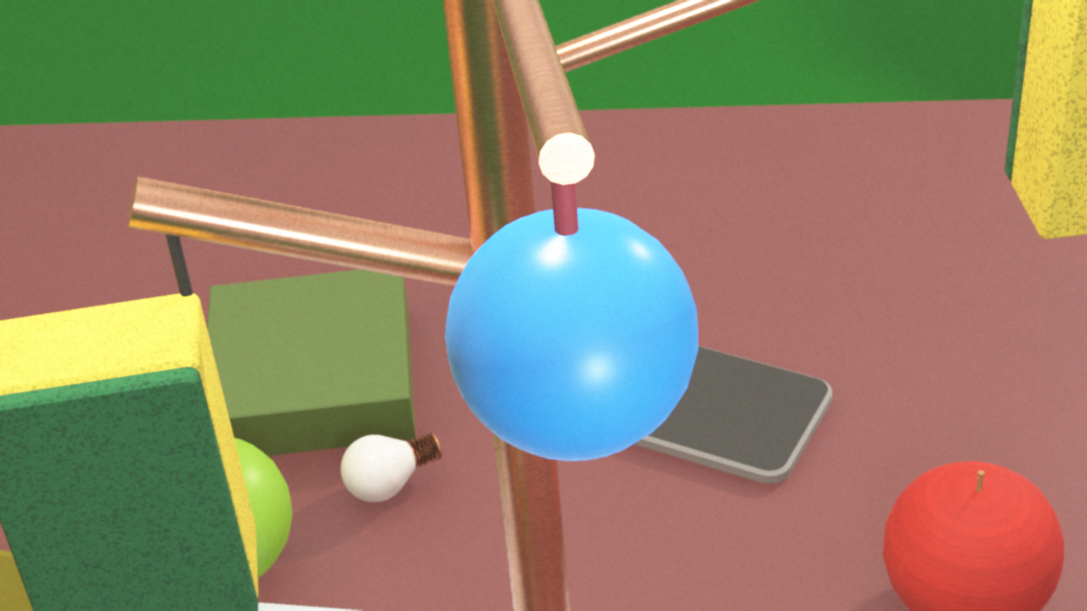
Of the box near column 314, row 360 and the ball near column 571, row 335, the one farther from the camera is the box.
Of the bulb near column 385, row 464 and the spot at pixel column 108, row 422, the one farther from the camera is the bulb near column 385, row 464.
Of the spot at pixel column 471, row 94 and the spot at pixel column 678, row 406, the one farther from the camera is the spot at pixel column 678, row 406.
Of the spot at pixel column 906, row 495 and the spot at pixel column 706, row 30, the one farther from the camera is the spot at pixel column 706, row 30.
